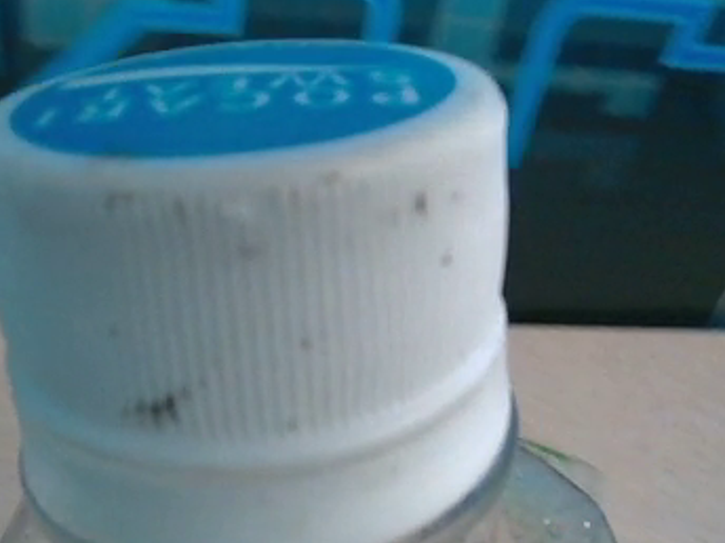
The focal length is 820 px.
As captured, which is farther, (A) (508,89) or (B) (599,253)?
(B) (599,253)

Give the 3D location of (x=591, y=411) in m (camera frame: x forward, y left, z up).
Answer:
(0.675, -0.182, -0.113)

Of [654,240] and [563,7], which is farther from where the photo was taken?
[654,240]

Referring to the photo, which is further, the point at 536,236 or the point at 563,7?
the point at 536,236

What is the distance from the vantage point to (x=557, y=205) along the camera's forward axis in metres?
0.671

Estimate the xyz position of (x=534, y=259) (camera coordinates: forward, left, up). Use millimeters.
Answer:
(704, -142, 9)

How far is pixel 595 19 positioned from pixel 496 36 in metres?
0.068

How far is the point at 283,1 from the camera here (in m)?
0.520

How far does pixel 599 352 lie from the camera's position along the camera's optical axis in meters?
0.735

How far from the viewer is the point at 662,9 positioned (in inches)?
22.65

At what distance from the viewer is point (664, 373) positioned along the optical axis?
72.9 centimetres

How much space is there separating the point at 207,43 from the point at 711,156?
400 millimetres

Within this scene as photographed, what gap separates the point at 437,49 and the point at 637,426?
1.115 ft

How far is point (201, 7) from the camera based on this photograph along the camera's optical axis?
1.678 feet

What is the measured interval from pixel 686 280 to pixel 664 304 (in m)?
0.028

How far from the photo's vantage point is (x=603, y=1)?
0.564 meters

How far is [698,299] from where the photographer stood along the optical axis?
77.4cm

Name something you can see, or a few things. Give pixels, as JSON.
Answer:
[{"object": "clear plastic bottle", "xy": [245, 325]}]
